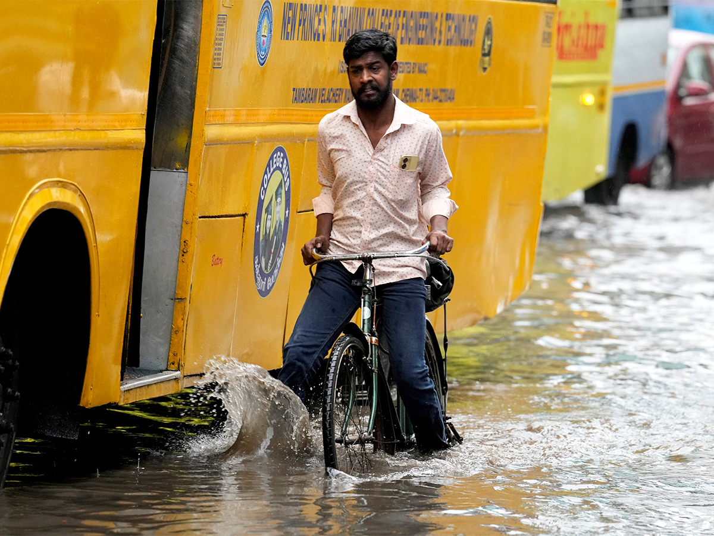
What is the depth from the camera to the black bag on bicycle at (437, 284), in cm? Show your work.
Edges: (430, 256), (430, 311)
Real size parallel to the image plane ≈ 23.9 cm
Size in pixels = 311 − 256 = 55 px
Focal length ≈ 2680 px
Distance from the camera = focal length × real size ÷ size in pixels = 2680 × 23.9 ÷ 55 = 1164.6 cm
